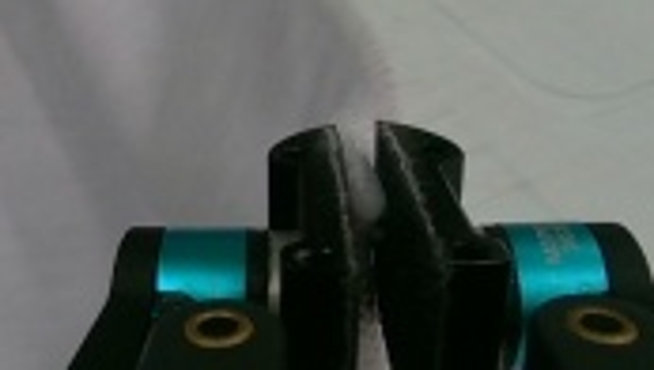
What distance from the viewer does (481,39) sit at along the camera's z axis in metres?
0.32

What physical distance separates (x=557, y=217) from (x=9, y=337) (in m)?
0.17

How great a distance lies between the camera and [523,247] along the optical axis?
0.282 feet

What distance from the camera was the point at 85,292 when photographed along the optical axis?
0.24 metres

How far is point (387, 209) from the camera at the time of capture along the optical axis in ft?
0.34

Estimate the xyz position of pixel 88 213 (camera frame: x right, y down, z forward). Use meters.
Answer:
(-0.076, 0.009, 0.259)

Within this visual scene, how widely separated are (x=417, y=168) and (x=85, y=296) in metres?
0.17

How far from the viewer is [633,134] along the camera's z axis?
0.28 meters

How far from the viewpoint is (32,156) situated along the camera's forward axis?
27.5 centimetres

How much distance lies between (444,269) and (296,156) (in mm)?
35

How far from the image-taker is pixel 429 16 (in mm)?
327

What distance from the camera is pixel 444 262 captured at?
81 millimetres

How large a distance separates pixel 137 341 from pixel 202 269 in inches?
0.42

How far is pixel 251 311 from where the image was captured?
7.3cm

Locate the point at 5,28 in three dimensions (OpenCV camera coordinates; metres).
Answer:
(-0.130, -0.064, 0.322)

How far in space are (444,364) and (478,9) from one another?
0.879 ft

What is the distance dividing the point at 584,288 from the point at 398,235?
2.1 cm

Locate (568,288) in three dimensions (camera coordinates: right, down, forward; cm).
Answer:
(2.4, 1.0, 8.3)
